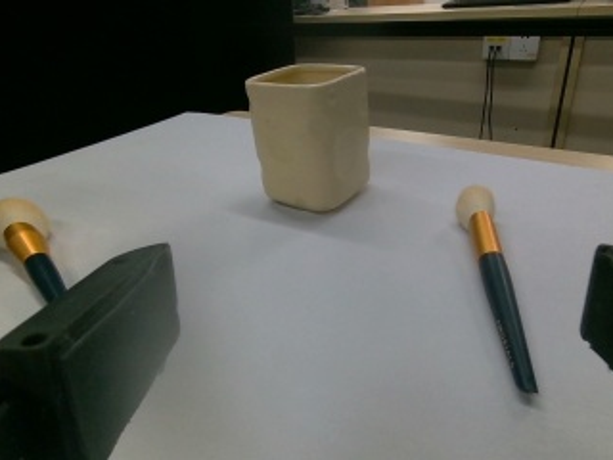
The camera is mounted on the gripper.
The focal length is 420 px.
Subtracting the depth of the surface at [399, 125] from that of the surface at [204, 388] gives -141.5cm.
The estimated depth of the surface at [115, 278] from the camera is 7.4cm.
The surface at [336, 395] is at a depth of 20.0cm.
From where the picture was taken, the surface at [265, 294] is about 27.5cm away.
